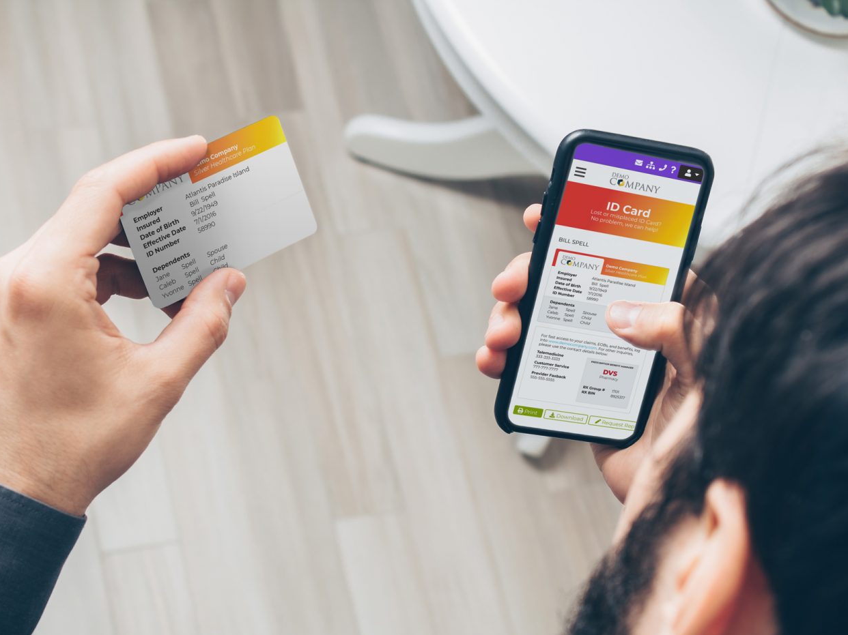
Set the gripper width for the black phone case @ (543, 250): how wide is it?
Approx. 7.1 cm.
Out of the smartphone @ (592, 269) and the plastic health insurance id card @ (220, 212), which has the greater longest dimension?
The smartphone.
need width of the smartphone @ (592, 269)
Approx. 7.0 cm.
